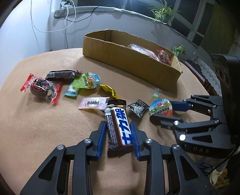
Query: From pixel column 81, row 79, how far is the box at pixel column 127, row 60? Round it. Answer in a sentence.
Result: The Euclidean distance from pixel column 81, row 79 to the box at pixel column 127, row 60 measures 11 cm.
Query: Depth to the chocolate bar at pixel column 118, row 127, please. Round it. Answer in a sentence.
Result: In camera coordinates, the chocolate bar at pixel column 118, row 127 has a depth of 11 cm.
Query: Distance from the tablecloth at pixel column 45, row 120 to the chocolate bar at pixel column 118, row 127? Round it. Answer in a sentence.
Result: The direct distance between the chocolate bar at pixel column 118, row 127 and the tablecloth at pixel column 45, row 120 works out to 11 cm.
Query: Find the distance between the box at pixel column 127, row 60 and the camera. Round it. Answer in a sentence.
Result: The box at pixel column 127, row 60 has a depth from the camera of 19 cm.
